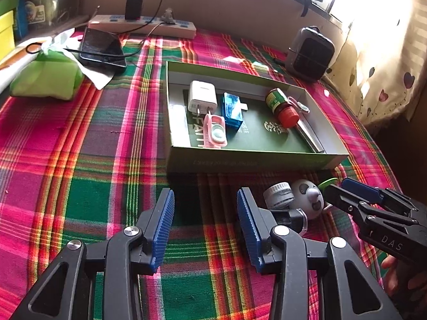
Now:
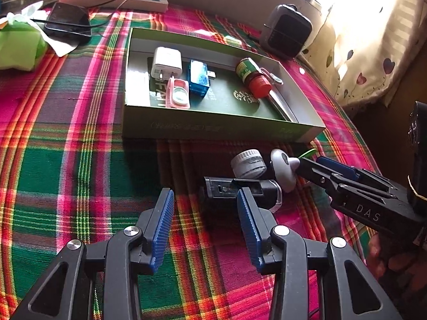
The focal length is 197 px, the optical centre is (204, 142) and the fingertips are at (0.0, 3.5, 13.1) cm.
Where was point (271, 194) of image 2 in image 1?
[298, 222]
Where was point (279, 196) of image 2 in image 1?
[305, 223]
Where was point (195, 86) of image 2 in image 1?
[230, 121]
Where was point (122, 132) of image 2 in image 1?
[167, 168]
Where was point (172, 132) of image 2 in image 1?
[212, 167]
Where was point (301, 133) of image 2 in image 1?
[327, 162]
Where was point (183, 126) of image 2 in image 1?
[222, 162]
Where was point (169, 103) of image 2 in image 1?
[208, 140]
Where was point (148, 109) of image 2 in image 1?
[192, 149]
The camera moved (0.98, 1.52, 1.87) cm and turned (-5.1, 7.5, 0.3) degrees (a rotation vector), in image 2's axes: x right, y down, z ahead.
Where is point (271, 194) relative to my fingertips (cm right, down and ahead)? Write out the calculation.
Match in image 1: (298, 222)
Lens distortion: too large to triangulate
Depth ≈ 14.4 cm
Right of the camera ≈ 5.3 cm
Down from the camera ≈ 4.1 cm
From the fingertips = (right, down, depth) - fingertips = (5.3, 4.1, 14.4) - (0.0, 3.5, 13.1) = (5.3, 0.6, 1.3) cm
Between the fingers? no
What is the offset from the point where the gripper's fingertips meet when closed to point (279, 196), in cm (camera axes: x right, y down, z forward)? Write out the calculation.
Match in image 1: (305, 223)
Lens distortion: too large to triangulate
Depth ≈ 14.7 cm
Right of the camera ≈ 6.1 cm
Down from the camera ≈ 4.4 cm
From the fingertips = (right, down, depth) - fingertips = (6.1, 4.4, 14.7) - (0.0, 3.5, 13.1) = (6.1, 0.9, 1.6) cm
Between the fingers? no
